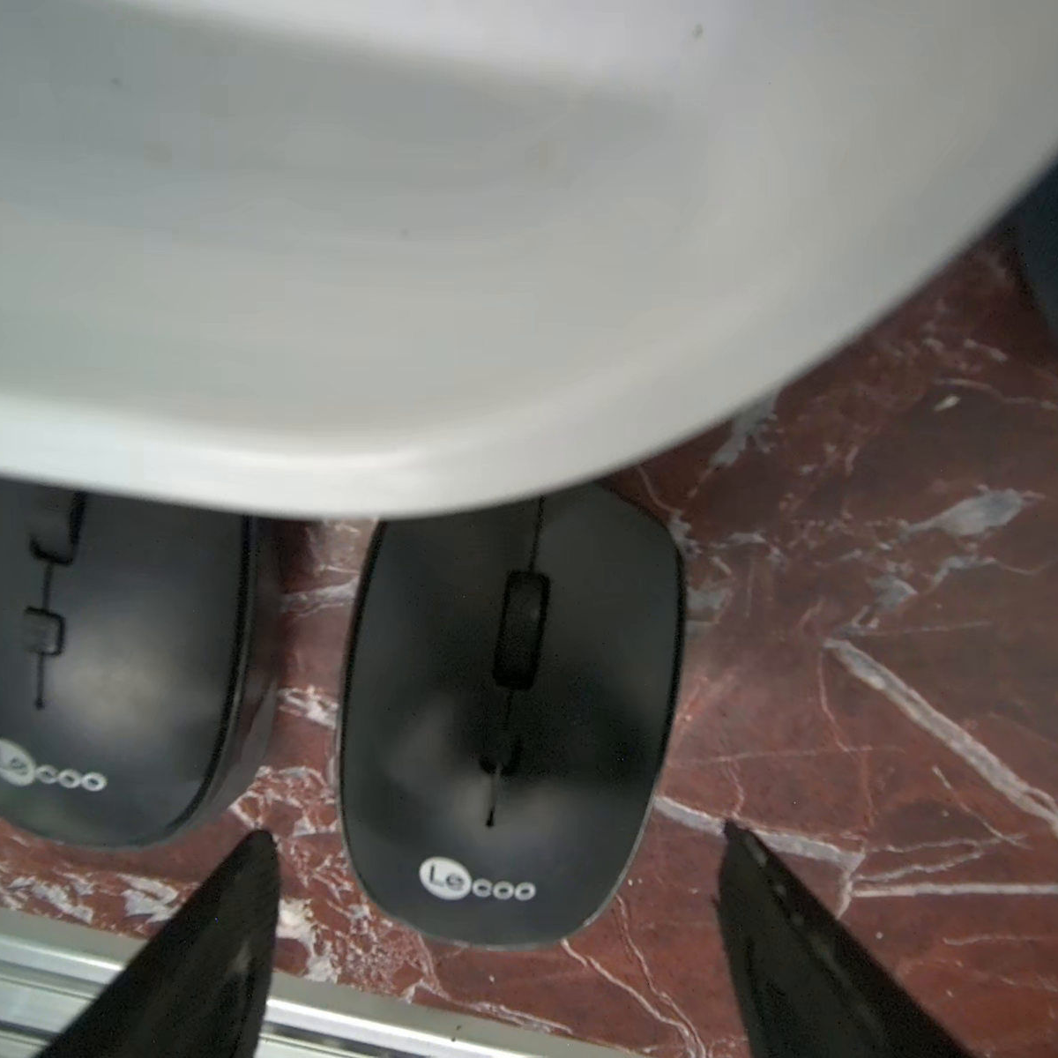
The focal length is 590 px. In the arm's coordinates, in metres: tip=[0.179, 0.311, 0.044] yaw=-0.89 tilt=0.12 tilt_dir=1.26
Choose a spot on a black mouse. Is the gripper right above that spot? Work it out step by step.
Black mouse: pixel (513, 666)
Where the gripper would land: (504, 831)
Error right in the image ≈ 0.000 m
Error up in the image ≈ 0.027 m
Image right, in the arm's axes = (cos(yaw), sin(yaw)) = (cos(-0.89), sin(-0.89)) = (0.629, -0.777)
Image up, in the arm's axes = (-sin(yaw), cos(yaw)) = (0.777, 0.629)
Move = error right * image right + error up * image up = 0.000 * (0.629, -0.777) + 0.027 * (0.777, 0.629) = (0.021, 0.017) m
Target = tip + move = (0.179, 0.311) + (0.021, 0.017) = (0.200, 0.328) m
Distance to move = sqrt(0.021^2 + 0.017^2) = 0.027 m
Lined up (within 0.02 m)? 0.027 >= 0.02, so no
